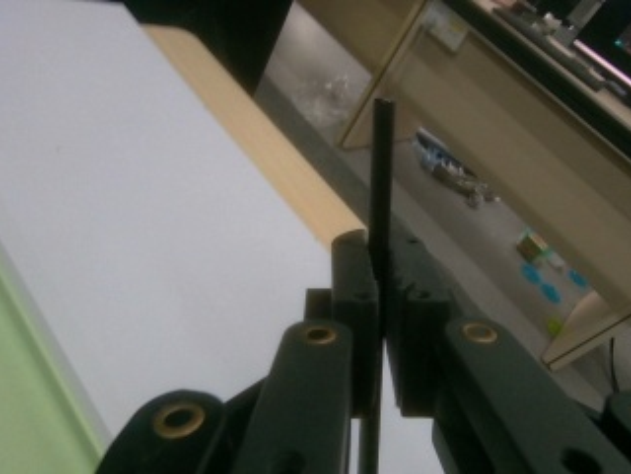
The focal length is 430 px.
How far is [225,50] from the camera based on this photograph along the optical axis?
59.53 inches

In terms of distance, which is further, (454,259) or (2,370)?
(454,259)

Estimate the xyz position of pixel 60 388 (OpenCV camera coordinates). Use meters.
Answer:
(-0.136, 0.081, 0.234)

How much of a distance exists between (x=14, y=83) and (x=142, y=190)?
151 millimetres

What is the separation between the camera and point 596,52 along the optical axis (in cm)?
159.9

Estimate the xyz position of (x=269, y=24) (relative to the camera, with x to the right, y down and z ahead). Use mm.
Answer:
(-159, -735, 1489)

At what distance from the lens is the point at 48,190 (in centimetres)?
32.2

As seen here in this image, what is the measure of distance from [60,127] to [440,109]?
4.993 ft

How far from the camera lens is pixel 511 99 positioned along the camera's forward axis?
145.4 centimetres

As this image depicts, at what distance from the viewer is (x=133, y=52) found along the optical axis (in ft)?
1.608

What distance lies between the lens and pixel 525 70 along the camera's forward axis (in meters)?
0.888

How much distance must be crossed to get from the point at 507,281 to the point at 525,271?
18.0 centimetres

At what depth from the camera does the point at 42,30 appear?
1.459 feet

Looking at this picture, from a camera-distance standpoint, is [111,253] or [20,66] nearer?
[111,253]

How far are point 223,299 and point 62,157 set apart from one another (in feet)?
0.573

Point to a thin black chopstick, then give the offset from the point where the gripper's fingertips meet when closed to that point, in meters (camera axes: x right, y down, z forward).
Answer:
(381, 168), offset (0.001, -0.022, -0.017)

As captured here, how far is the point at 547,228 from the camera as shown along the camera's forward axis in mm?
1462

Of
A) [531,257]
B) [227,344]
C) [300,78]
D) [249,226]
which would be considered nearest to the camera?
[227,344]
